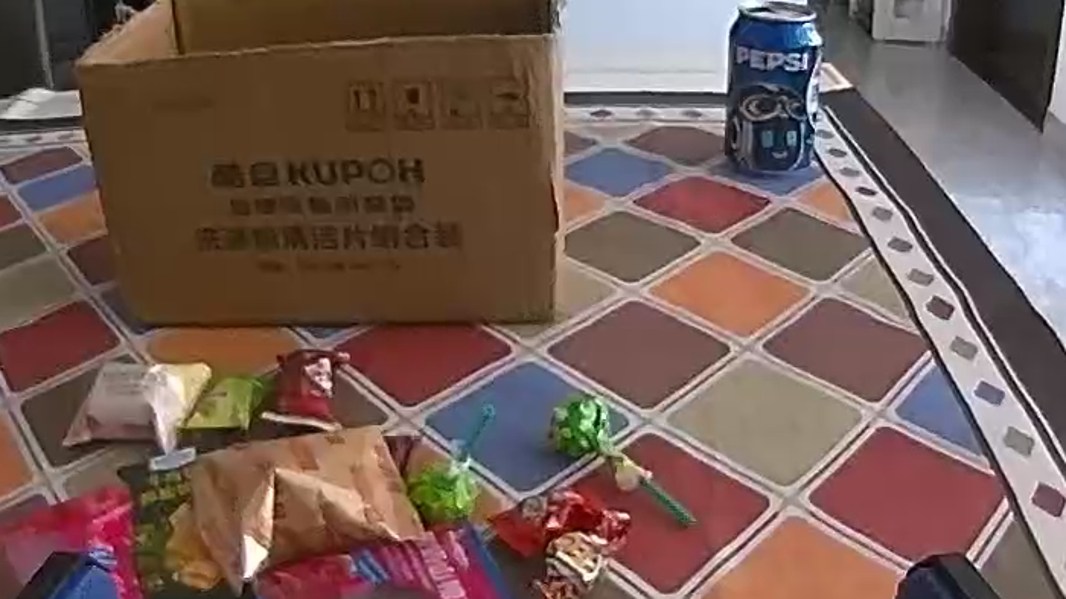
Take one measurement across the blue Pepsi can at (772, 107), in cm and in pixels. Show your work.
True span ≈ 11.5 cm
Edges: (769, 172), (778, 1)
Apparent span = √((778 − 769)² + (172 − 1)²) = 171 px
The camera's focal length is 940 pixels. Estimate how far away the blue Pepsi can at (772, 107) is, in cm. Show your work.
Distance from the camera = focal length × true span ÷ apparent span = 940 × 11.5 ÷ 171 = 63.2 cm
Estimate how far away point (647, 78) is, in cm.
82.5
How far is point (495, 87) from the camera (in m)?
0.406
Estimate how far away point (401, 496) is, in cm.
34.0
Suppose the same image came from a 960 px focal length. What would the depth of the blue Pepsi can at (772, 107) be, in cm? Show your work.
Distance from the camera = focal length × true span ÷ apparent span = 960 × 11.5 ÷ 171 = 64.6 cm
